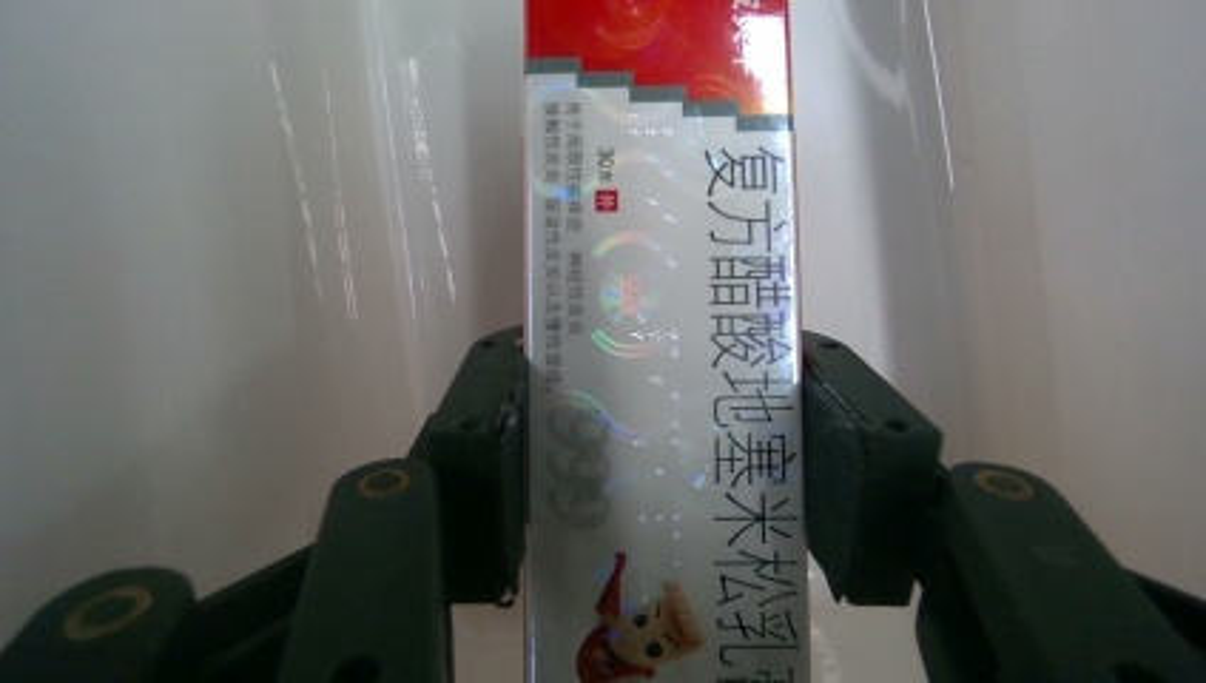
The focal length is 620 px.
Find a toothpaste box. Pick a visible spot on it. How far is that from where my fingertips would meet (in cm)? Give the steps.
Where the fingertips would meet: pixel (650, 377), depth ≈ 11.2 cm
Toothpaste box: pixel (666, 590), depth ≈ 8.3 cm
Forward = object depth - fingertip depth = 8.3 - 11.2 = -2.9 cm
Right of the fingertips ≈ 0.0 cm
Down from the fingertips ≈ 2.7 cm
Total distance = √(forward² + right² + down²) = √((-2.9)² + 0.0² + 2.7²) = 4.0 cm
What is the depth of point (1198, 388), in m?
0.177
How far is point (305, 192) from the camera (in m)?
0.171
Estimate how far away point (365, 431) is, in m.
0.172
